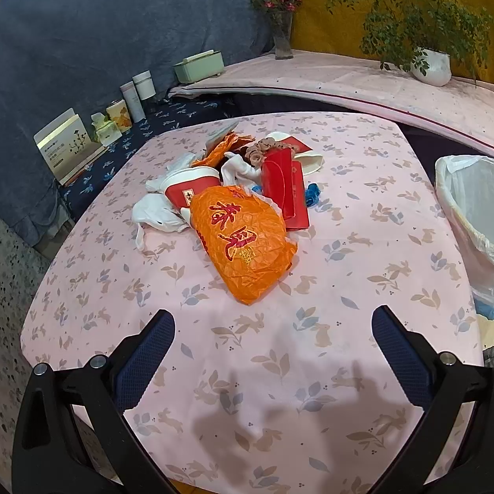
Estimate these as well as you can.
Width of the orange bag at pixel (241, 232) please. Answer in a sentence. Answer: I'd put it at 93 millimetres.
